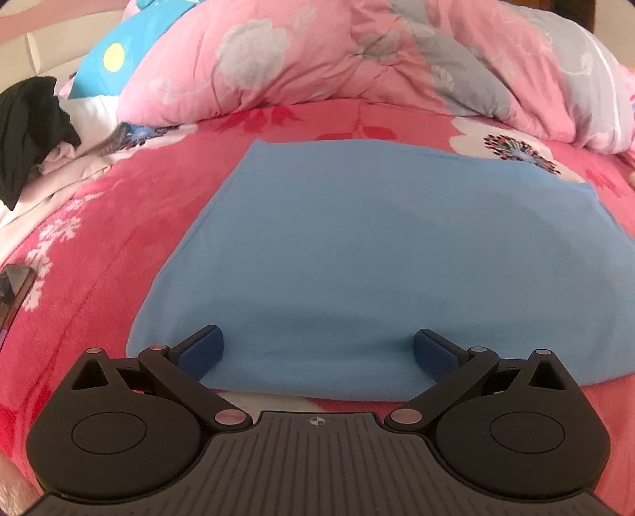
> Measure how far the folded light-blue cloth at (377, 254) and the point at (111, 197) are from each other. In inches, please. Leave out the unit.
10.8
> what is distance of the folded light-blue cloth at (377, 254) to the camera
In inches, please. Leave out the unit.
7.2
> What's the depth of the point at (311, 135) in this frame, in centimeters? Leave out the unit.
35.1
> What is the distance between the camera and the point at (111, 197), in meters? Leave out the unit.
0.254
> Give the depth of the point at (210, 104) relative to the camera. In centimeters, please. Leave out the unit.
34.6
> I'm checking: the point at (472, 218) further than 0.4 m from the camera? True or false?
False.
